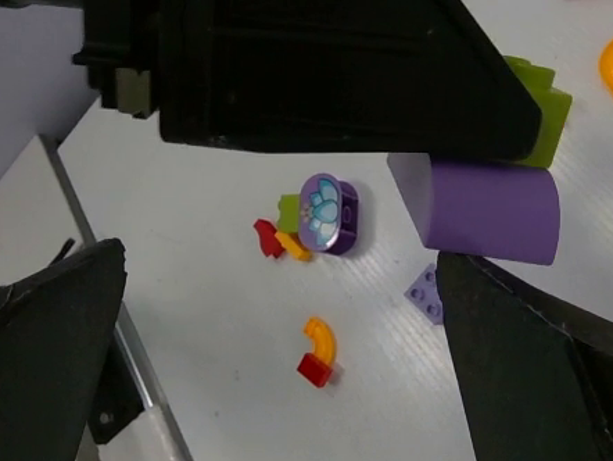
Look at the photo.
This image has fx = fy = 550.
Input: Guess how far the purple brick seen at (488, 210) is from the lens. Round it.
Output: about 0.12 m
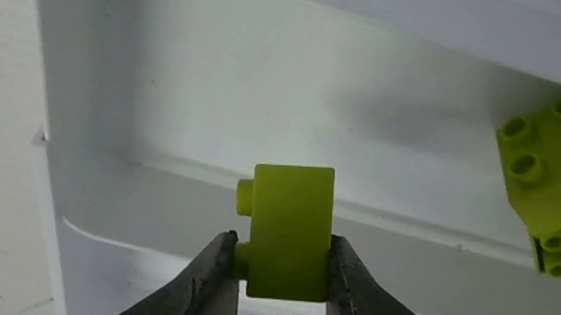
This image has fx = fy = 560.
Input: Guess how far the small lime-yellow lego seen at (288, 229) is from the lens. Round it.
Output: about 0.14 m
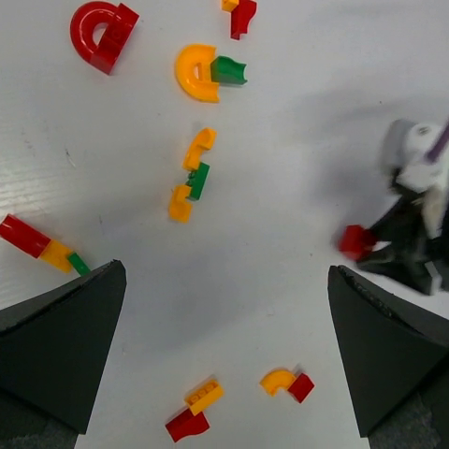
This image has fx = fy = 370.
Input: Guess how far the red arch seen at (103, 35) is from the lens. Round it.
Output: about 0.27 m
